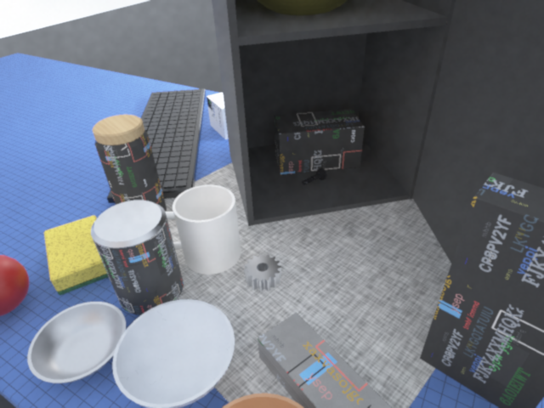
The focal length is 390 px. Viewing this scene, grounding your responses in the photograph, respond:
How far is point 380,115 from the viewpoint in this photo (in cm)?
63.5

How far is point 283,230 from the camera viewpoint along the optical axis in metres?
0.539

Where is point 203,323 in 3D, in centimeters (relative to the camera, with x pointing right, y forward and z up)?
(-7.1, 40.6, -12.4)

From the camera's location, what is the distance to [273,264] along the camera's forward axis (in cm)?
46.4

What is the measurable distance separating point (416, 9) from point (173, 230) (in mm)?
420

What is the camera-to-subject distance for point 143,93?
978 mm

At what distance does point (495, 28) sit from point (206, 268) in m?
0.388

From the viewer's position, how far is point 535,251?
0.253 m

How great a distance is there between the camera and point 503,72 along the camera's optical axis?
35.1cm

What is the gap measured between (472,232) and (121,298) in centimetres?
34.6

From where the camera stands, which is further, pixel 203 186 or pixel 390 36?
pixel 390 36

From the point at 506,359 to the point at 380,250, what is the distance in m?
0.207

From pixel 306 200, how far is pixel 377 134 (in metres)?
0.184

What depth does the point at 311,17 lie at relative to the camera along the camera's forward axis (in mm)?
460

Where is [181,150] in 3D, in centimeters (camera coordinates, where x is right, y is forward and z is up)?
(-16.3, 70.4, 9.6)

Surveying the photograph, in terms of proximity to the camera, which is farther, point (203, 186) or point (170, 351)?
point (203, 186)

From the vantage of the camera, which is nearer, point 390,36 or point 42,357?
point 42,357

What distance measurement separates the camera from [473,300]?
30.4 cm

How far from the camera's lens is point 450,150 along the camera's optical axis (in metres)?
0.459

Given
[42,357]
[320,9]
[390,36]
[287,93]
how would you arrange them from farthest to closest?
[287,93] → [390,36] → [320,9] → [42,357]

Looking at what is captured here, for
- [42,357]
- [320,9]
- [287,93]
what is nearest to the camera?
[42,357]

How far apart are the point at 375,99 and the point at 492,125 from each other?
29.1 centimetres

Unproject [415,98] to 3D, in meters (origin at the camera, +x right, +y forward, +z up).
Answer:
(0.192, 0.525, 0.142)
